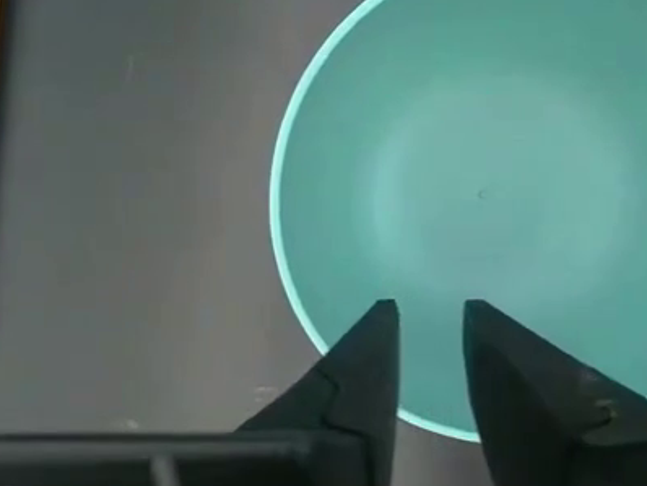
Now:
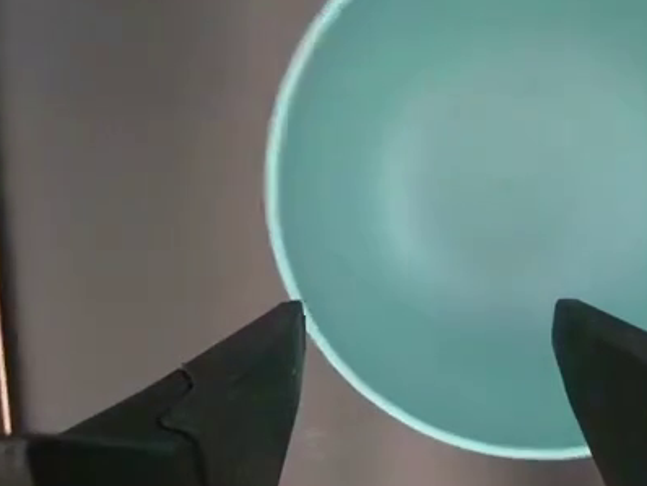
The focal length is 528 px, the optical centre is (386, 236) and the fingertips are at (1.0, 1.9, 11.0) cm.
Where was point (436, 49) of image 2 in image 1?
[444, 65]
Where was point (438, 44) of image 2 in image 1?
[446, 61]
